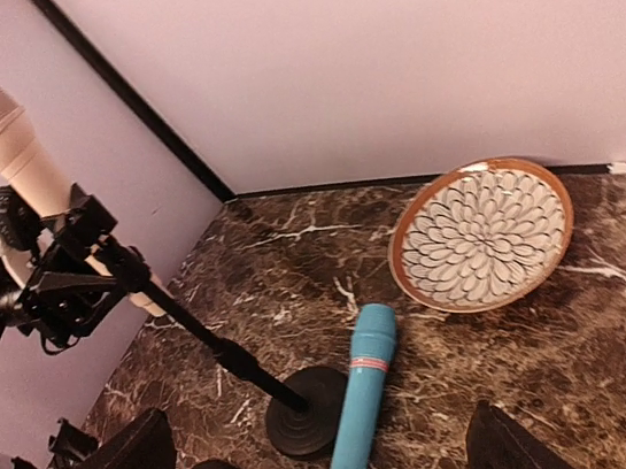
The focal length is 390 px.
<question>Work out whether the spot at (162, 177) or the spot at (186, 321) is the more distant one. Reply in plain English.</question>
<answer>The spot at (162, 177) is the farther one.</answer>
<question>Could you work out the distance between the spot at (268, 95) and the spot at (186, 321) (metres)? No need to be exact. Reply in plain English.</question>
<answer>Close to 0.41 meters.</answer>
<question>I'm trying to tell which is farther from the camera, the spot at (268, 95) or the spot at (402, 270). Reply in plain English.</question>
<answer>The spot at (268, 95) is more distant.</answer>
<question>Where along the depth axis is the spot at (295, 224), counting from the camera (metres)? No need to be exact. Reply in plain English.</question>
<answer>The camera is 0.66 meters from the spot at (295, 224).</answer>
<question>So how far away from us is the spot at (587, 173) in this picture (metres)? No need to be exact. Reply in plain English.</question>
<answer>Roughly 0.37 meters.</answer>
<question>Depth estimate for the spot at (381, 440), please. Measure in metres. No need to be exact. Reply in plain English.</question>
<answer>The depth is 0.33 meters.</answer>
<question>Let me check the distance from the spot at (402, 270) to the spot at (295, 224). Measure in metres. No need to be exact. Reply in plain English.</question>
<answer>About 0.27 meters.</answer>
